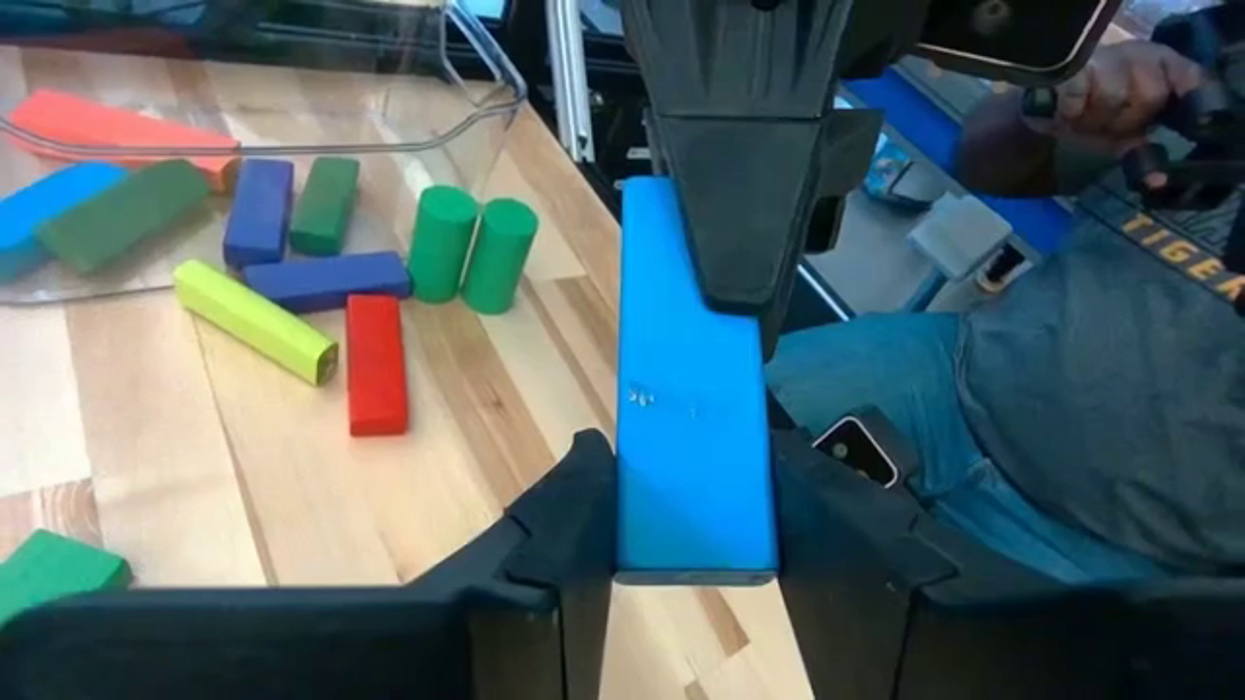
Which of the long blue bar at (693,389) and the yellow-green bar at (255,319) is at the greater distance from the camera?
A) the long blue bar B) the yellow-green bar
B) the yellow-green bar
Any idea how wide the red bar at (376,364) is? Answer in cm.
2.5 centimeters
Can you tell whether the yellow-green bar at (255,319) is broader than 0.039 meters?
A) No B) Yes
A) No
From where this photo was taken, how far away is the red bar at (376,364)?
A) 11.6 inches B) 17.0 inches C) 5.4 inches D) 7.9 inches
A) 11.6 inches
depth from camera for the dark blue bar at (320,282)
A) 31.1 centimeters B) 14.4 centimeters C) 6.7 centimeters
A) 31.1 centimeters
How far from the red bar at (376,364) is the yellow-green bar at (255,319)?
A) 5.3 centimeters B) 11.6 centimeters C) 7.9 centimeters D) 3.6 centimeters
A) 5.3 centimeters
